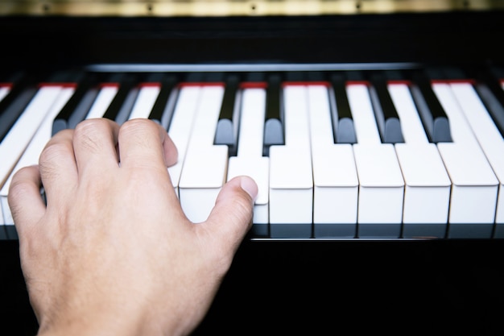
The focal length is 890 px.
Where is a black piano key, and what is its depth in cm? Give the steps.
Pixel: (229, 115)
Opposite edges: (229, 155), (233, 74)
Apparent span = √((233 − 229)² + (155 − 74)²) = 81 px
Actual span ≈ 5.0 cm
Distance = focal length × actual span / apparent span = 890 × 5.0 / 81 = 54.9 cm
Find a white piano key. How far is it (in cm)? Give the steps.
Pixel: (420, 172)
Opposite edges: (402, 84), (431, 235)
Apparent span = √((431 − 402)² + (235 − 84)²) = 154 px
Actual span ≈ 8.6 cm
Distance = focal length × actual span / apparent span = 890 × 8.6 / 154 = 49.7 cm
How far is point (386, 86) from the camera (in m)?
0.586
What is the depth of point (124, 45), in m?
0.610
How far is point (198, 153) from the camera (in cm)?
52.4
